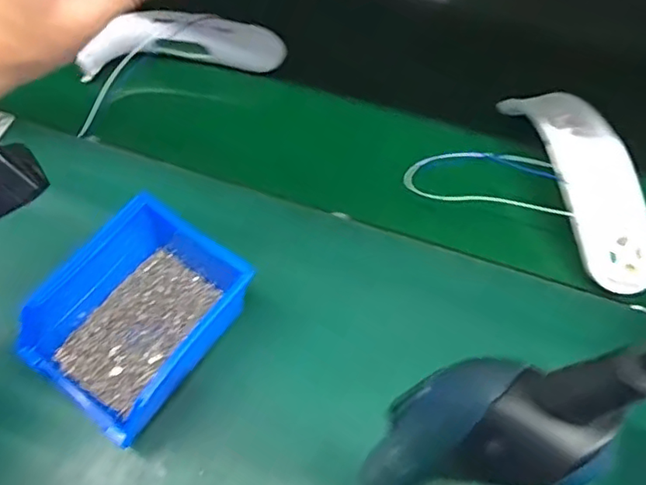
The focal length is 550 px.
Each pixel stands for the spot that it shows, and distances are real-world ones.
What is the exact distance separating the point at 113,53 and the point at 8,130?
4.96 inches

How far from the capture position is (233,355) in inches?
16.04

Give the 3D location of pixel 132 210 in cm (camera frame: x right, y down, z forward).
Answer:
(-13.6, -2.3, 37.7)

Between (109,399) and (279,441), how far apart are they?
0.12m

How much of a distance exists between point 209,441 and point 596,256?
32.6 cm

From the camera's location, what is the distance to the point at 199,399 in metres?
0.39

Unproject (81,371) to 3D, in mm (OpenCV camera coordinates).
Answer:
(-173, 92, 374)

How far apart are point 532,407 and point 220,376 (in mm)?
280

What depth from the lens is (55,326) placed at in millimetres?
367

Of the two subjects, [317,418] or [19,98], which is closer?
[317,418]

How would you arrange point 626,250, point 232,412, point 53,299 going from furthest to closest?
point 626,250 → point 232,412 → point 53,299

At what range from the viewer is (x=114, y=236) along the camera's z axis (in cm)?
37.5

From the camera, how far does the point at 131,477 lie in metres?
0.36

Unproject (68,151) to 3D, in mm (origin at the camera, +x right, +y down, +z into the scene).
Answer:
(-244, -88, 502)

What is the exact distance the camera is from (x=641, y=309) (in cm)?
47.7

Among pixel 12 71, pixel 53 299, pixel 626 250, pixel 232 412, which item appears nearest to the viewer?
pixel 12 71

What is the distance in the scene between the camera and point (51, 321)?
360 mm

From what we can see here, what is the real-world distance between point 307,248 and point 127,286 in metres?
0.15

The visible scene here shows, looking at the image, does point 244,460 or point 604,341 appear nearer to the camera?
point 244,460

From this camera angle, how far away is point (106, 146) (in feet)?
1.65

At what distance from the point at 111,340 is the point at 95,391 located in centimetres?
4.1

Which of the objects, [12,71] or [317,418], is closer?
[12,71]

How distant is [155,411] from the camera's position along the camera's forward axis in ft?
1.24
